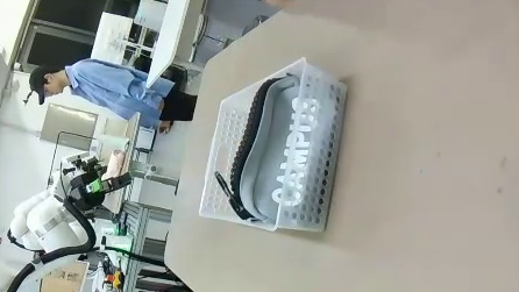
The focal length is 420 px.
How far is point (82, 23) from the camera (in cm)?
578.3
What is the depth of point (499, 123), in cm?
28.7
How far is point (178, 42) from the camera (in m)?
1.714
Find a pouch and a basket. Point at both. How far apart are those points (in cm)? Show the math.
Pouch: pixel (260, 143), depth ≈ 52.2 cm
Basket: pixel (329, 152), depth ≈ 50.2 cm
Difference in the image plane ≈ 8.6 cm
Depth difference = 52.2 - 50.2 = 2.0 cm
Total distance = √(difference in the image plane² + depth difference²) = √(8.6² + 2.0²) = 8.8 cm
